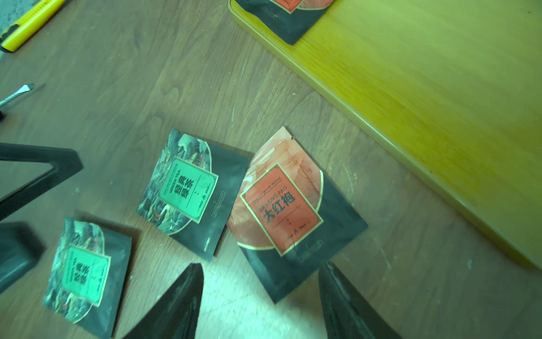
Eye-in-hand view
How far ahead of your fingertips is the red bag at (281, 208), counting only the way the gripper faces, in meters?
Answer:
0.051 m
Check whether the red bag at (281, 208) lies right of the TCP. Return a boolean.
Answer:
true
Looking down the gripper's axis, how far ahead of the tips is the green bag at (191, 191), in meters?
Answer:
0.071 m
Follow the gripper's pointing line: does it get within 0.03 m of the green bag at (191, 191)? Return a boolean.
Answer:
false
